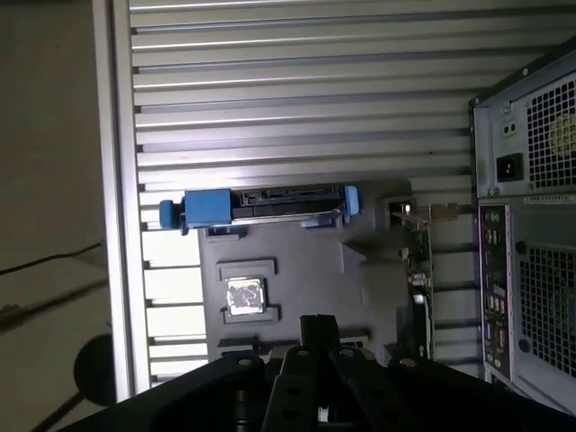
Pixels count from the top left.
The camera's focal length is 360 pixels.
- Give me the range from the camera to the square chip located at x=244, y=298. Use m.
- 0.344m
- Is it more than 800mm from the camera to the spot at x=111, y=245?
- nope
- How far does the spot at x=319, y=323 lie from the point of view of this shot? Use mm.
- 152mm
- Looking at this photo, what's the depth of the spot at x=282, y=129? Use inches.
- 14.2in
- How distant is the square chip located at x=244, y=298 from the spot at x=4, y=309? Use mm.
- 361mm
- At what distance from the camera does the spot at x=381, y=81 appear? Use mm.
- 358mm
